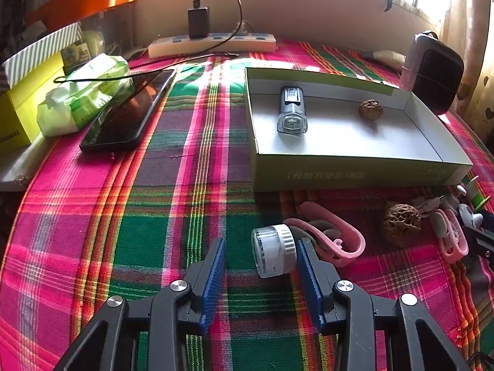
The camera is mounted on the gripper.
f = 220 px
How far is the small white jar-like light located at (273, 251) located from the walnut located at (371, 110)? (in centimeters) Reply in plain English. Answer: The actual distance between the small white jar-like light located at (273, 251) and the walnut located at (371, 110) is close to 20.1cm.
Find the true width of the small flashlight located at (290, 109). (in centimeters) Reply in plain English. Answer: The small flashlight located at (290, 109) is approximately 2.2cm in width.
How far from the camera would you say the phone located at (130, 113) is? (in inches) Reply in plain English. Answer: The camera is separated from the phone located at (130, 113) by 7.6in.
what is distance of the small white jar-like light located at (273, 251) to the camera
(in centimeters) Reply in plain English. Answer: The estimated depth of the small white jar-like light located at (273, 251) from the camera is 10.3cm.
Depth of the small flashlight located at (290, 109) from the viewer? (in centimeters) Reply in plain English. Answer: Seen from the camera, the small flashlight located at (290, 109) lies at a depth of 18.5cm.
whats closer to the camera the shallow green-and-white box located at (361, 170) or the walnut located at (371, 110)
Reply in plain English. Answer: In the comparison between the shallow green-and-white box located at (361, 170) and the walnut located at (371, 110), the closer to the camera is the shallow green-and-white box.
